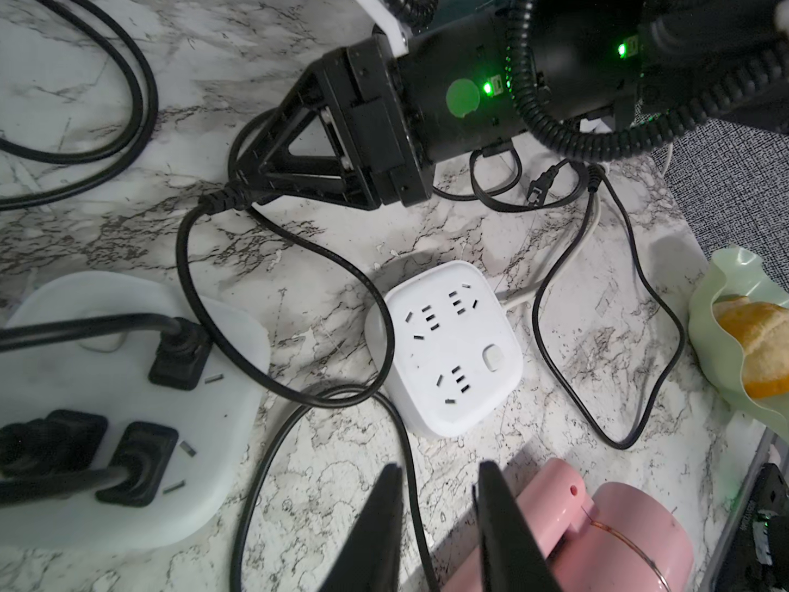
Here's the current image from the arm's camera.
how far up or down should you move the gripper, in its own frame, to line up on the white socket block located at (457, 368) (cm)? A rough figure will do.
For the arm to point straight at the white socket block located at (457, 368), its up/down shift in the gripper's frame is 7 cm down.

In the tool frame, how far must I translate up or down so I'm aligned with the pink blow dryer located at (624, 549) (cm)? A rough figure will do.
For the arm to point straight at the pink blow dryer located at (624, 549), its up/down shift in the end effector's frame is 15 cm down.

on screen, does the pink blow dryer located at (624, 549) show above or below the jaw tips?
The pink blow dryer located at (624, 549) appears below the jaw tips in the frame.

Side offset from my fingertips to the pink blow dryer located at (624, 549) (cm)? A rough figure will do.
My estimate is 12 cm to the right.

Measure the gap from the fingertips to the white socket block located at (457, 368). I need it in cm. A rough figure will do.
Around 14 cm to the white socket block located at (457, 368).

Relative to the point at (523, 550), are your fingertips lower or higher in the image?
The fingertips are higher in the image.

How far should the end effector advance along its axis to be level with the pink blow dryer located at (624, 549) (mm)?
64 mm along the approach axis.

